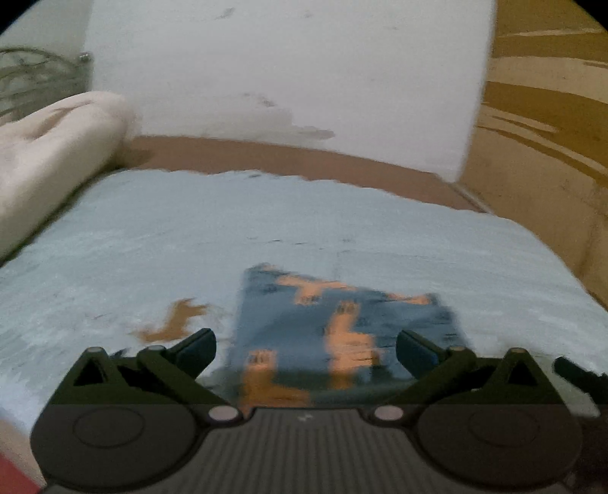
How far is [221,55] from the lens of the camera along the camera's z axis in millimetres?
1089

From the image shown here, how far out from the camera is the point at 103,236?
354mm

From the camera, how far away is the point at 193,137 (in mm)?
1275

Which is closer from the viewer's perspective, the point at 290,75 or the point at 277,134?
the point at 290,75

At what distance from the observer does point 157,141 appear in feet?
3.843

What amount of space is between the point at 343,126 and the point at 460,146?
0.668 metres

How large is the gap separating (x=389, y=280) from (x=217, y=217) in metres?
0.291

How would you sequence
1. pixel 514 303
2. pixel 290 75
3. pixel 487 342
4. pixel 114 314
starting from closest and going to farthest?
pixel 114 314 < pixel 487 342 < pixel 514 303 < pixel 290 75

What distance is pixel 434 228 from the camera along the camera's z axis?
1.722 ft

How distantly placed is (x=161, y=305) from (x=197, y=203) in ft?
0.919

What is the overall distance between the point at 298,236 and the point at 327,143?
1086mm

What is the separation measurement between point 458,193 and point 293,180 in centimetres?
82.9

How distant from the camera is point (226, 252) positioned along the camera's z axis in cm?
36.9

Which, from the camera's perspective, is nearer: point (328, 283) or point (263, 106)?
point (328, 283)

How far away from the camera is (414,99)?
119.4 cm

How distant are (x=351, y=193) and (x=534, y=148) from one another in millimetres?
879

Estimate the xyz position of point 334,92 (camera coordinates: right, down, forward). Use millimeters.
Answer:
(133, -841, 1204)

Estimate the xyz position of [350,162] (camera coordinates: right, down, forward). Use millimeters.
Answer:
(196, -448, 1201)

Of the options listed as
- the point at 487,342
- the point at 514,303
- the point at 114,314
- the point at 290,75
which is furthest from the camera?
the point at 290,75

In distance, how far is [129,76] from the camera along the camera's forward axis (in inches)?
43.18

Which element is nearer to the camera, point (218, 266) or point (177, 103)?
point (218, 266)

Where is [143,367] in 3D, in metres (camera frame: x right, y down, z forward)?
(-0.054, 0.035, 0.077)

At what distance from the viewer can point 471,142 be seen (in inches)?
49.62
